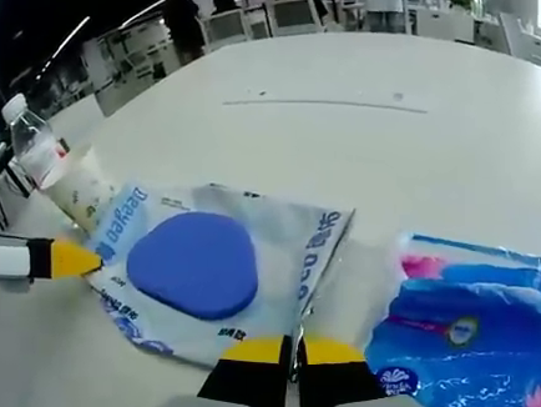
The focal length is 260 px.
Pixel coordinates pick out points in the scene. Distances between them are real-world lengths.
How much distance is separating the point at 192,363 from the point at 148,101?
0.620 meters

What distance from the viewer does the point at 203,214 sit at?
194mm

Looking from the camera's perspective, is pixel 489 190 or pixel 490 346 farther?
pixel 489 190

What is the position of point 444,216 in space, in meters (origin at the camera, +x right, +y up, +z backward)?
(0.120, -0.008, -0.155)

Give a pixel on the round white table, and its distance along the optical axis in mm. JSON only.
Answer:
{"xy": [478, 152], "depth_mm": 191}

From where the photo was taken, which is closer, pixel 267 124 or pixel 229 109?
pixel 267 124

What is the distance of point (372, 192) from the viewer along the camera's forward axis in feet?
0.611

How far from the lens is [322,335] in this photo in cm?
12.4

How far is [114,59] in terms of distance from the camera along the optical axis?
3.956 metres

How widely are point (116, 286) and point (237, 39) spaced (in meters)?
2.729

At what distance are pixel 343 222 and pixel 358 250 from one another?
0.021 m

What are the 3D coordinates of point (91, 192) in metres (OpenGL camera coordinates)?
(-0.164, 0.012, -0.202)

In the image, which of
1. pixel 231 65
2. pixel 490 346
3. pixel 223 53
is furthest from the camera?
pixel 223 53

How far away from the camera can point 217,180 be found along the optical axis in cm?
24.4

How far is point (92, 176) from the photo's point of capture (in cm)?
20.0

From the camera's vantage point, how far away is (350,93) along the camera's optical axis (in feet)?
1.065

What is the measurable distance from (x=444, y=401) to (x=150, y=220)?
0.786ft

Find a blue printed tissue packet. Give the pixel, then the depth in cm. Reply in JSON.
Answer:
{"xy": [484, 333], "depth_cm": 8.5}

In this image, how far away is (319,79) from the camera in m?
0.386
